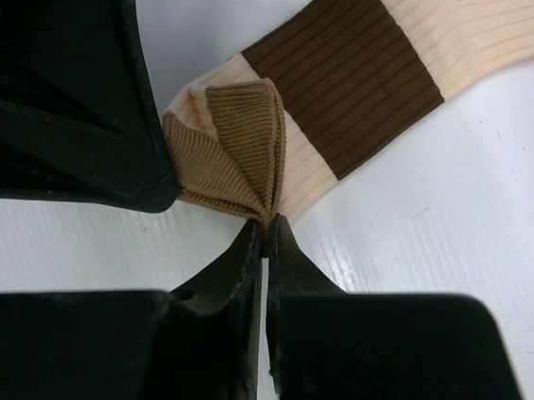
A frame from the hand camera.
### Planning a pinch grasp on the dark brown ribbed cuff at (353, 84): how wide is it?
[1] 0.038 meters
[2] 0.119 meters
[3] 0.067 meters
[3]

